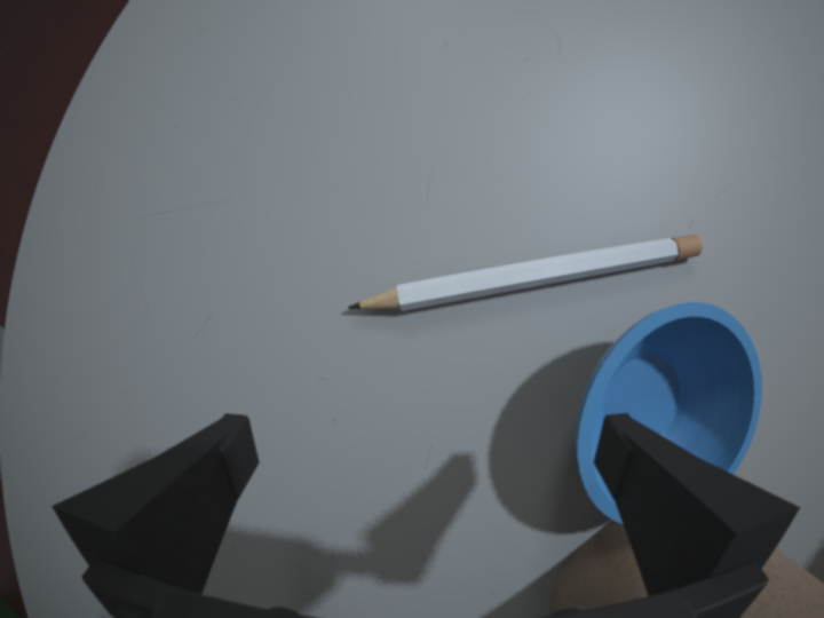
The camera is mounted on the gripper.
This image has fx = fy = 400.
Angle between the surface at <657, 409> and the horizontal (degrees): 0
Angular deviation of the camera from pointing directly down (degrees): 3
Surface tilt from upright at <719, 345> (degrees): 26
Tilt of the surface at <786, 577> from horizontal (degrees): 89
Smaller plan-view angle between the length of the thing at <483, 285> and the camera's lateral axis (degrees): 11
